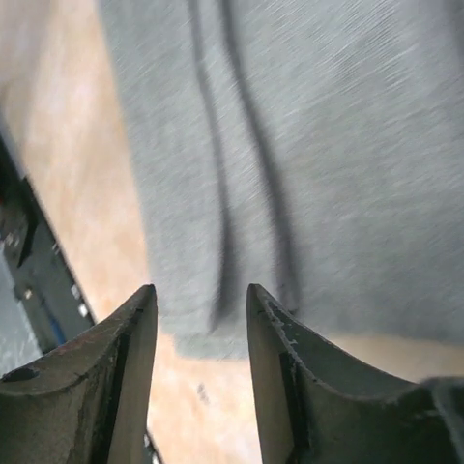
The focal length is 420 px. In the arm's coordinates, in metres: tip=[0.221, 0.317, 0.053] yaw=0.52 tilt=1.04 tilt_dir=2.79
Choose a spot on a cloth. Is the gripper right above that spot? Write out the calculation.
Cloth: pixel (364, 169)
Where the gripper would land: (276, 273)
Gap right in the image ≈ 0.039 m
Gap up in the image ≈ 0.044 m
Image right, in the arm's axes = (cos(yaw), sin(yaw)) = (cos(0.52), sin(0.52)) = (0.868, 0.497)
Image up, in the arm's axes = (-sin(yaw), cos(yaw)) = (-0.497, 0.868)
Move = gap right × image right + gap up × image up = 0.039 × (0.868, 0.497) + 0.044 × (-0.497, 0.868) = (0.012, 0.058) m
Goal = tip + move = (0.221, 0.317) + (0.012, 0.058) = (0.233, 0.375) m
Distance to move = √(0.012² + 0.058²) = 0.059 m
Lined up (within 0.02 m)? 0.059 ≥ 0.02, so no
